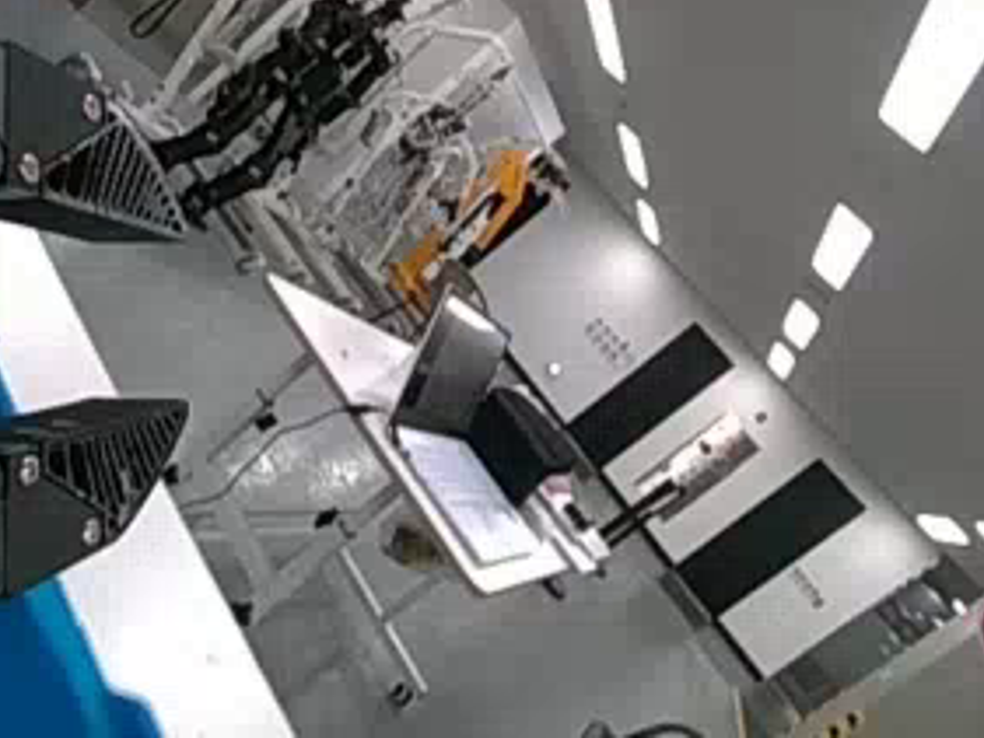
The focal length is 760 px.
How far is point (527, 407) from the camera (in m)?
1.48
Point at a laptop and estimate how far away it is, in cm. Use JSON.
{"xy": [463, 344], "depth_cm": 126.6}
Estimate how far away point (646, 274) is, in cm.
833.9
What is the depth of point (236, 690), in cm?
38.0
